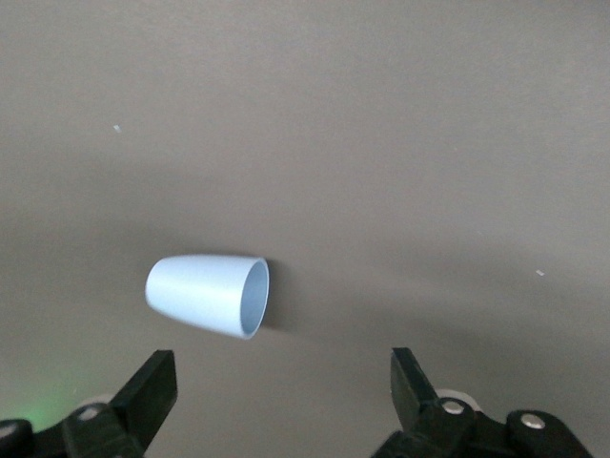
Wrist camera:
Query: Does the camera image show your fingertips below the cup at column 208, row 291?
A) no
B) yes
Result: B
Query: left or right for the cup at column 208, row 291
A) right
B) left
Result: B
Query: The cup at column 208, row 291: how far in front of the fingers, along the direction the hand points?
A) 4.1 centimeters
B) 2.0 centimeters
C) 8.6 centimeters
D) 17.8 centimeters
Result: D
